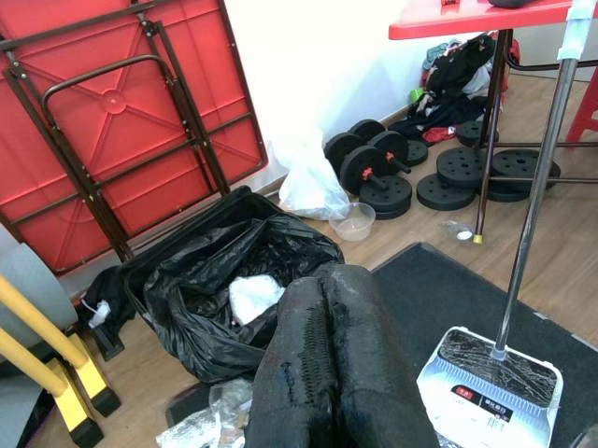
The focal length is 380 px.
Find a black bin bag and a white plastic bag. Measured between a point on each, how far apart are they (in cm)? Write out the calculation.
Black bin bag: at (244, 237), depth ≈ 101.0 cm
White plastic bag: at (310, 193), depth ≈ 132.8 cm
Gap across the image ≈ 23.2 cm
Depth gap = 132.8 - 101.0 = 31.8 cm
Straight-line distance = sqrt(gap across the image^2 + depth gap^2) = sqrt(23.2^2 + 31.8^2) = 39.4 cm
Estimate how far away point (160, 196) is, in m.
1.182
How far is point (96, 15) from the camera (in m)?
0.917
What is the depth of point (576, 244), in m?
1.091
